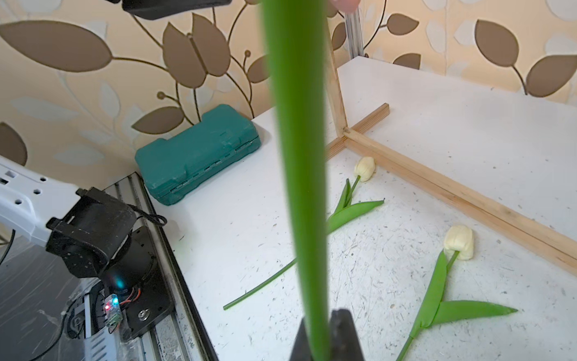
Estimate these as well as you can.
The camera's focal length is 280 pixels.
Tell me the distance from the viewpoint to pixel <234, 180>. Somewhere near 60.0cm.
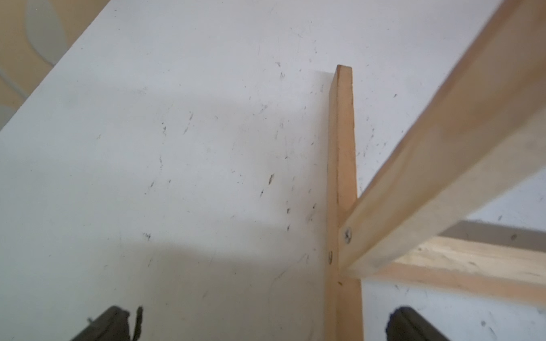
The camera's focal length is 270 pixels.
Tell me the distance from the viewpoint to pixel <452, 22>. Somewhere near 29.1cm.
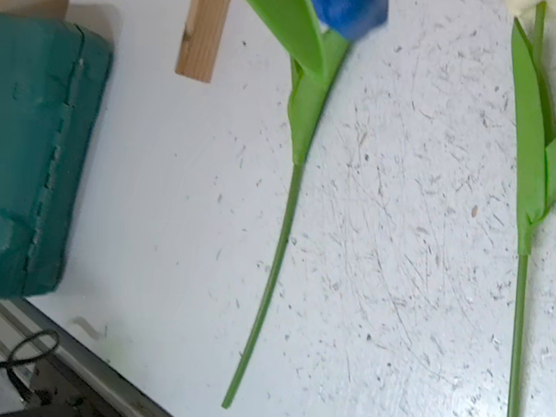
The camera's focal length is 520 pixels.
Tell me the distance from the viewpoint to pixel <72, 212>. Somewhere near 61.0cm.
